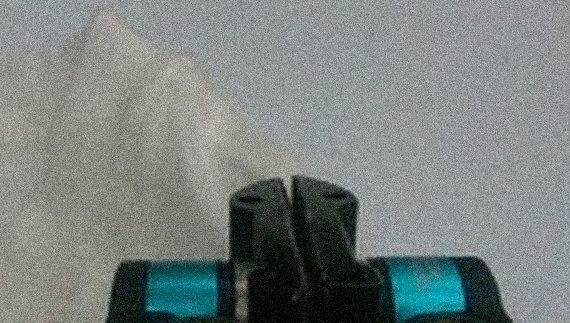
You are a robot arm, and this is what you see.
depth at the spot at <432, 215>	0.17 meters
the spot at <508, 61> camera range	0.21 meters
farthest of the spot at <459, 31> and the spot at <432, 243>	The spot at <459, 31>
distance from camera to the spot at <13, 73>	0.19 meters
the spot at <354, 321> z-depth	0.08 meters
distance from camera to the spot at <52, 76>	0.18 meters
